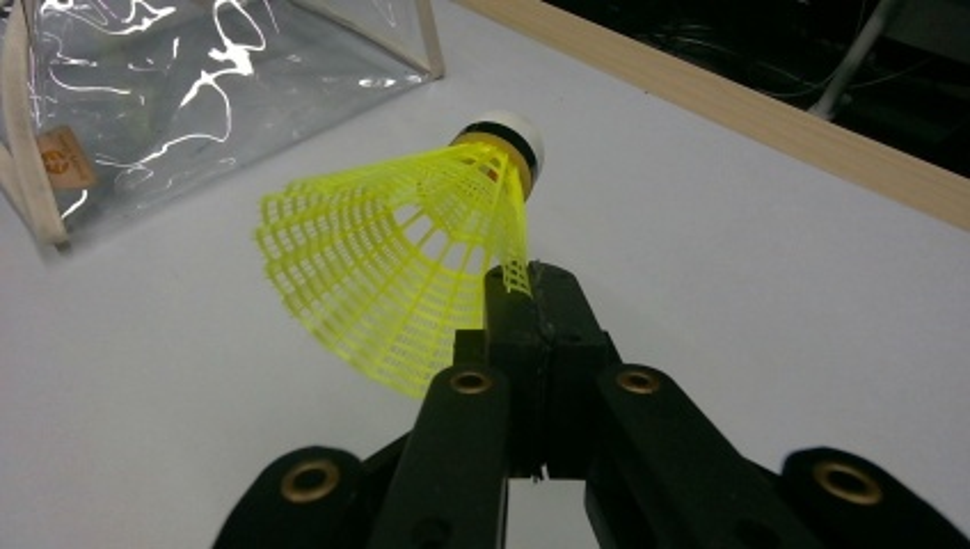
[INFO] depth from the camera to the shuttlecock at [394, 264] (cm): 15.0
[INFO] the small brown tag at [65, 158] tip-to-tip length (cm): 3.1
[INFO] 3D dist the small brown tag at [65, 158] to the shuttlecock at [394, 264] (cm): 21.5
